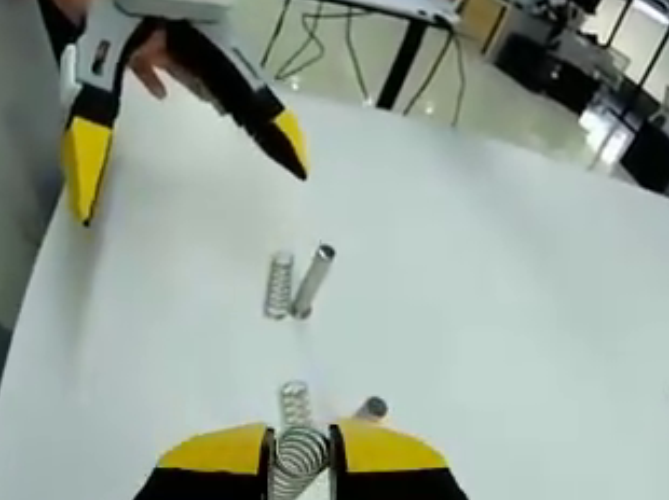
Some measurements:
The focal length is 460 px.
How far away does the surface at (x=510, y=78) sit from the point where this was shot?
4.36 meters
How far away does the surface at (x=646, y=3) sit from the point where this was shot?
3.77 meters
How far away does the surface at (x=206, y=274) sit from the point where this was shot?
0.30 meters
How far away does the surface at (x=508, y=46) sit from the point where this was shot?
4.25 meters
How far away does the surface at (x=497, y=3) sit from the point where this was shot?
4.07 meters
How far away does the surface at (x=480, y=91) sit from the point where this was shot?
3.64 meters
